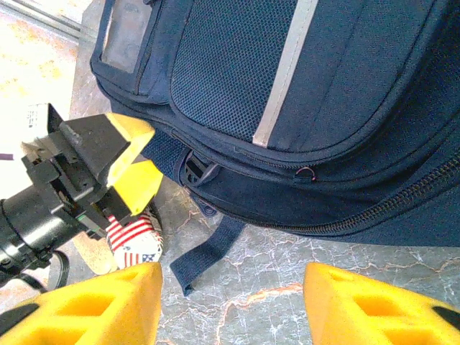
To put the ball at the image centre by sliding the object itself, should it move left or right?
right
To line up the gripper with the ball, which way, right or left, should the ball be moved in the camera's view?
right
